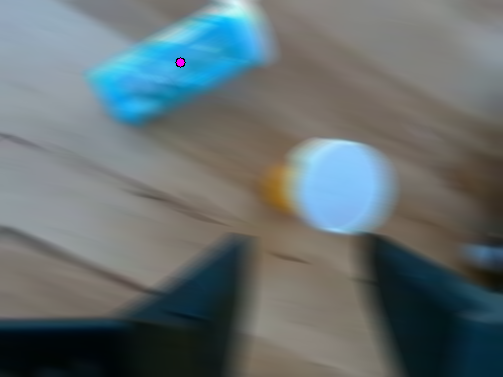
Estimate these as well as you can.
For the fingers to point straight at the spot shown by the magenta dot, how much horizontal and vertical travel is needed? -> 1.9 inches to the left; 2.2 inches up
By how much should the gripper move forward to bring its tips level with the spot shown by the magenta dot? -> approx. 1.6 inches
